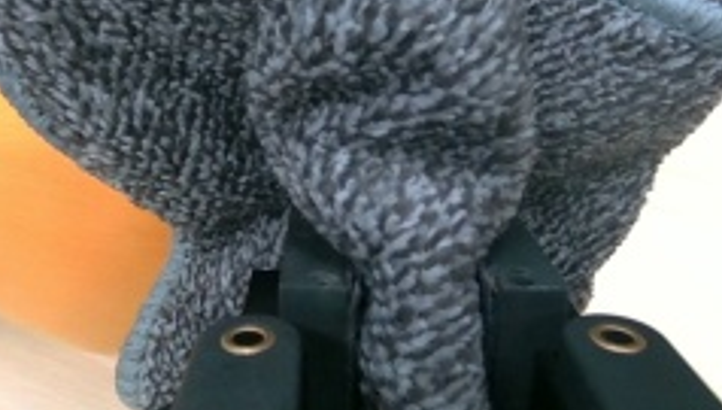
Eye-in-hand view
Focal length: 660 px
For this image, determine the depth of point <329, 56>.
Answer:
It's roughly 7.1 centimetres from the lens.
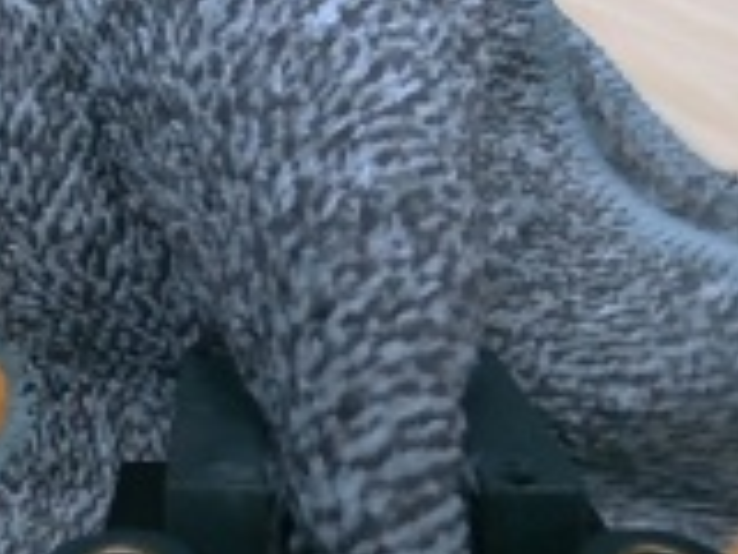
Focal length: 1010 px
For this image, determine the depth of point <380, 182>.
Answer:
It's roughly 8.0 centimetres from the lens.
